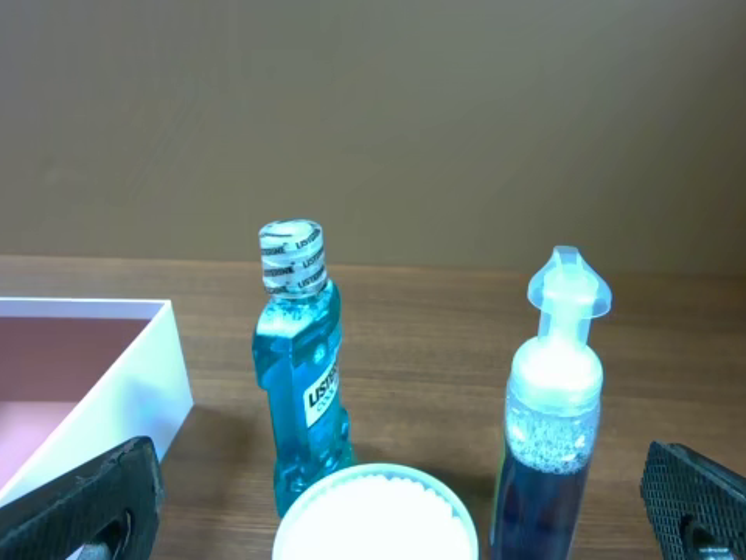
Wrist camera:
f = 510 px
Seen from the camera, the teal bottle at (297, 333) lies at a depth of 24.6 cm.
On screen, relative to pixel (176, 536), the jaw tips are higher.
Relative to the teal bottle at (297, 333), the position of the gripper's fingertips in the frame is lower.
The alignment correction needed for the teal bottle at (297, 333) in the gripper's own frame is 5.8 cm to the left and 5.5 cm down.
